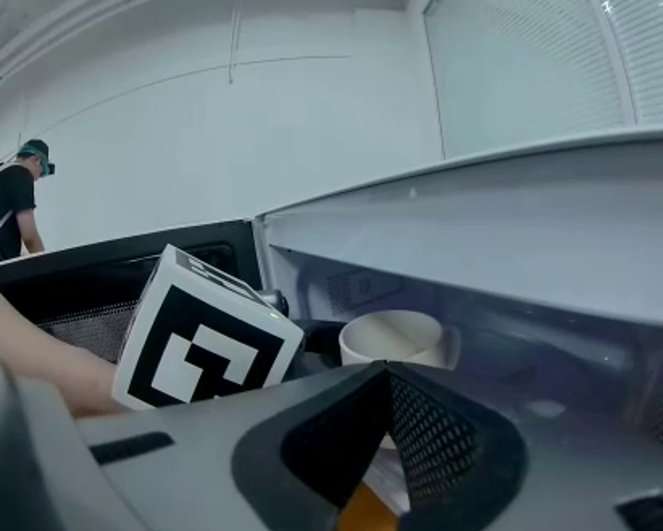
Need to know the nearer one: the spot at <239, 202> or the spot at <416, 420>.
Between the spot at <239, 202> and the spot at <416, 420>, the one that comes first in depth is the spot at <416, 420>.
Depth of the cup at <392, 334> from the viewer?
The camera sees the cup at <392, 334> at a depth of 21.7 cm.
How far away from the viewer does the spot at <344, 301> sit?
Relative to the camera, the spot at <344, 301> sits at a depth of 34.2 cm.
